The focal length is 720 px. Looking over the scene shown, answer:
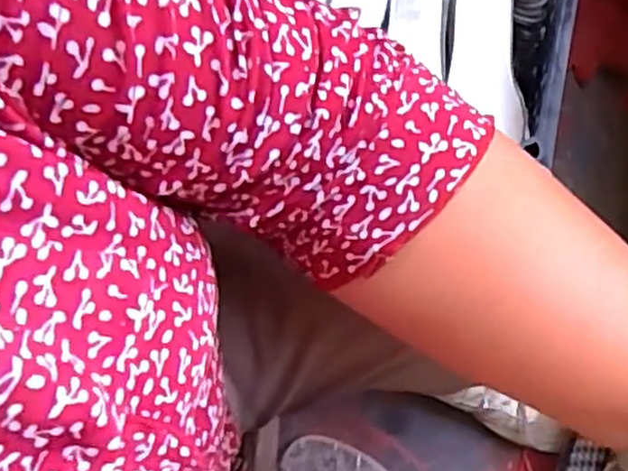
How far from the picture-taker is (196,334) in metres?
0.291

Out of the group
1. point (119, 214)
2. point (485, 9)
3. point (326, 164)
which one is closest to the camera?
point (119, 214)

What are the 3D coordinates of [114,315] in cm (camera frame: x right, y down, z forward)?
(-6.1, 2.5, 25.0)

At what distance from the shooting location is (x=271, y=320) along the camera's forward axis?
409 mm

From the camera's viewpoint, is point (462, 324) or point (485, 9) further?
point (485, 9)

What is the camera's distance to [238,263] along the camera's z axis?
409 mm

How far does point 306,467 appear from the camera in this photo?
31.00 inches

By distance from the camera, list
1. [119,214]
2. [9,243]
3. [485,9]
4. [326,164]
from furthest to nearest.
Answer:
[485,9]
[326,164]
[119,214]
[9,243]

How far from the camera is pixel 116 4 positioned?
22.0 cm

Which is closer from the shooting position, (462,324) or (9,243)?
(9,243)

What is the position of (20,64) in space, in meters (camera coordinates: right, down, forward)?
(-0.078, -0.048, 0.214)

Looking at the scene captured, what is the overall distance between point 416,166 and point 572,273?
74mm

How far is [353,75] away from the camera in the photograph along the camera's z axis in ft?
0.904

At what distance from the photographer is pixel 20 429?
0.729ft

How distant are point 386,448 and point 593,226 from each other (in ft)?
1.804

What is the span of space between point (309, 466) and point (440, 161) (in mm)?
579

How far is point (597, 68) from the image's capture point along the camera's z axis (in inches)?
33.65

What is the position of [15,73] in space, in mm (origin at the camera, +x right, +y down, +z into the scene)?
(-80, -46, 216)

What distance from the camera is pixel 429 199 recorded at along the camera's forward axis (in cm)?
27.6

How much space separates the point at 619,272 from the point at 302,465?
575 millimetres

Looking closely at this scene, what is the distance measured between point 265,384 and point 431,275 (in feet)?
0.611

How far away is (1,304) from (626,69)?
0.817 m

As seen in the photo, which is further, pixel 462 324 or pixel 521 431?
pixel 521 431
